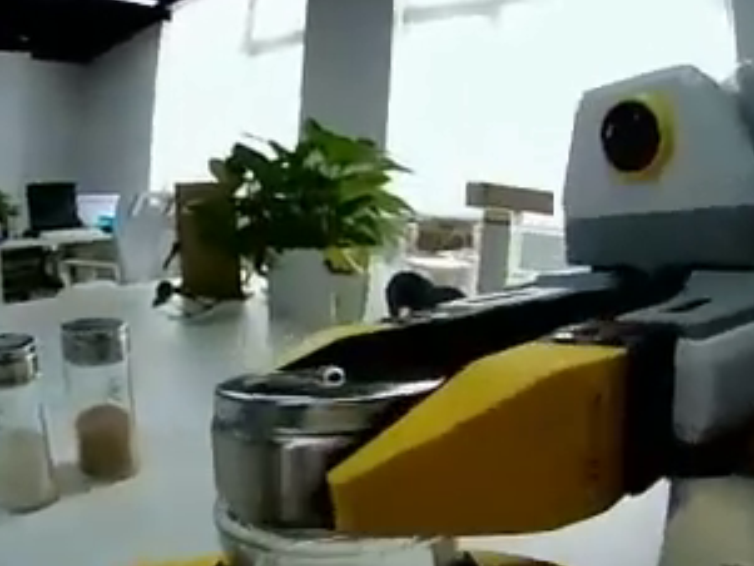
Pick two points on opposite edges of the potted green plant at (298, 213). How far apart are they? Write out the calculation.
Real size ≈ 29.7 cm
Opposite edges: (267, 276), (339, 132)
Size in the image = √((339 - 267)² + (276 - 132)²) = 161 px
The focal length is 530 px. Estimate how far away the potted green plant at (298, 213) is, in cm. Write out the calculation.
Distance from the camera = focal length × real size / size in the image = 530 × 29.7 / 161 = 97.8 cm
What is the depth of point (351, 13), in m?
2.665
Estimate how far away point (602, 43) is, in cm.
195.7
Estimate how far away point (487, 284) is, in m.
1.110
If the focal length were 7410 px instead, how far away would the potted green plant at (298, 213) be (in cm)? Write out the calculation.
Distance from the camera = focal length × real size / size in the image = 7410 × 29.7 / 161 = 1366.9 cm
